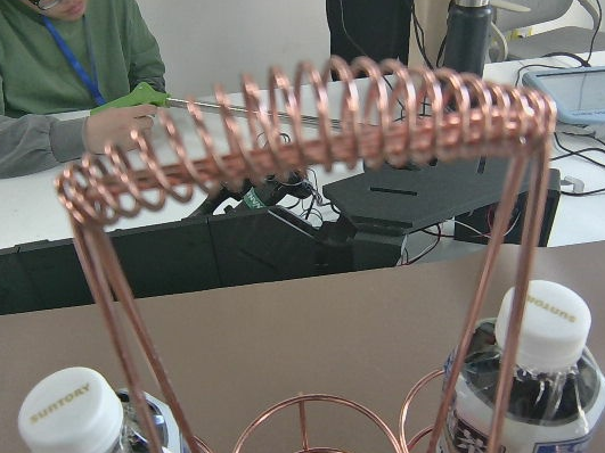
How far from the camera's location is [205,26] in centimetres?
220.7

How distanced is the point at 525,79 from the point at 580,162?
0.859ft

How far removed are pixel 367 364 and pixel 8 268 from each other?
1.165 feet

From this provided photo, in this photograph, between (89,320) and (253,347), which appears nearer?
(253,347)

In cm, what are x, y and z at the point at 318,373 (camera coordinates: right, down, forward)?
(1.3, 12.0, 43.1)

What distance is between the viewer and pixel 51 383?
7.08 inches

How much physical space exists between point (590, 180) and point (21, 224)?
0.858m

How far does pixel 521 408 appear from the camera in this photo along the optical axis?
0.199m

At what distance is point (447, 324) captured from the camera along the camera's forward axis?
46.3cm

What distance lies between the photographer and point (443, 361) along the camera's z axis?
1.431ft

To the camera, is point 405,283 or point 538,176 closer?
point 538,176

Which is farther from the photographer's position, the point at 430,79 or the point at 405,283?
the point at 405,283

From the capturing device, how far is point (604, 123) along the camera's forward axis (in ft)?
2.789

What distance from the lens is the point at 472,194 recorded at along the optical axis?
0.565 m

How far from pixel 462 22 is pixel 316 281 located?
60.7cm

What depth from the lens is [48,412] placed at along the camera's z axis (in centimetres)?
17.1

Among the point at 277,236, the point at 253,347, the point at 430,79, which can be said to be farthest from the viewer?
the point at 277,236

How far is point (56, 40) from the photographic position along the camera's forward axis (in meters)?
1.131

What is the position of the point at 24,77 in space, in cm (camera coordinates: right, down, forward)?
(-58.3, -31.2, 109.6)

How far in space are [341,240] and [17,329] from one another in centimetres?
32.6

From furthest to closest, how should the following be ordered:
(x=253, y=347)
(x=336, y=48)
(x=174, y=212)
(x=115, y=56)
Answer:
(x=336, y=48), (x=115, y=56), (x=174, y=212), (x=253, y=347)

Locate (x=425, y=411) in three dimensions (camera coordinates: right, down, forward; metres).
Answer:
(0.092, 0.139, 0.400)

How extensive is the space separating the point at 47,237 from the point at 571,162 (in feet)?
2.645
